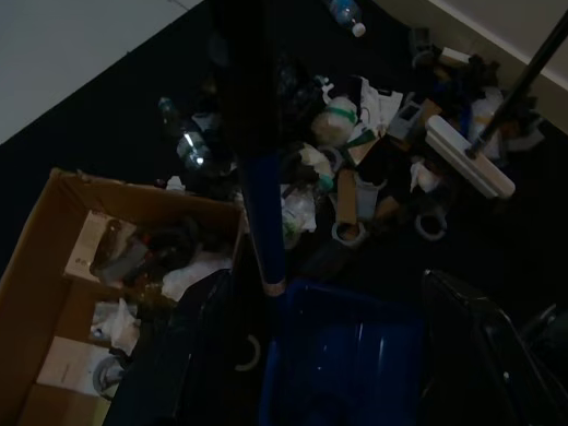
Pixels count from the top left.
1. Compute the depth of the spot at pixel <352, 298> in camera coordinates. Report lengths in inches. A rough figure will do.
I'd estimate 24 inches.
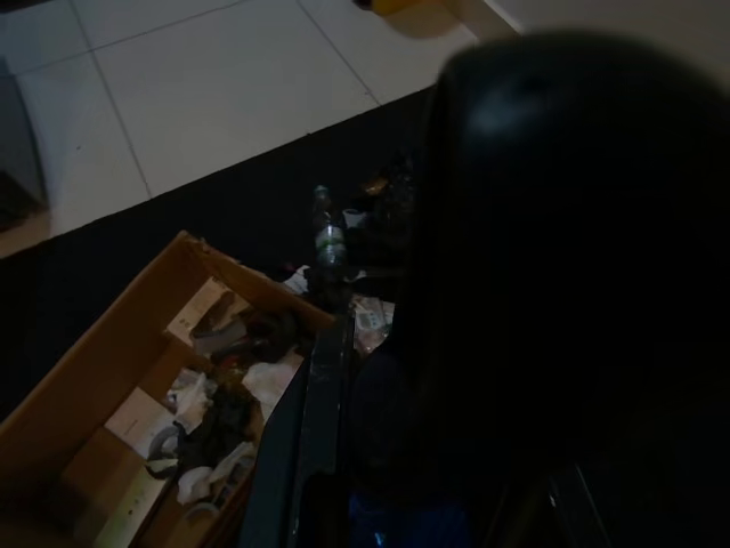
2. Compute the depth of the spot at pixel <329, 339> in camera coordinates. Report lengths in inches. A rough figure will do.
I'd estimate 4 inches.
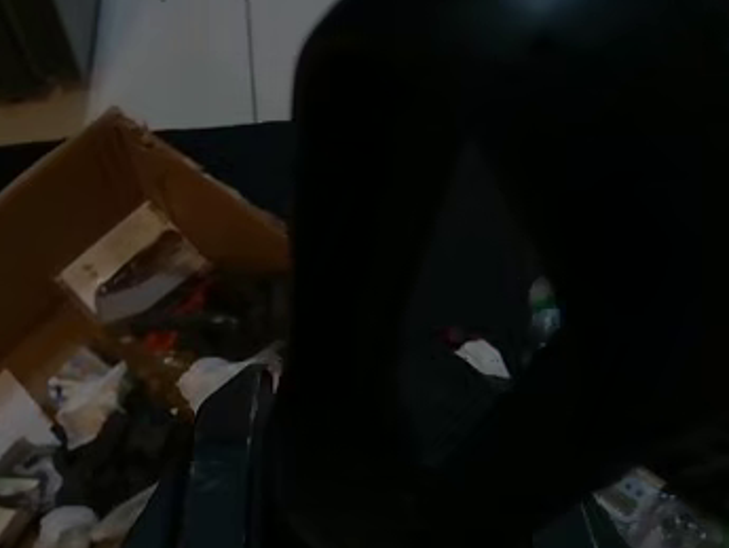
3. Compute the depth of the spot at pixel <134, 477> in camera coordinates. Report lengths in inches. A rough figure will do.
I'd estimate 23 inches.
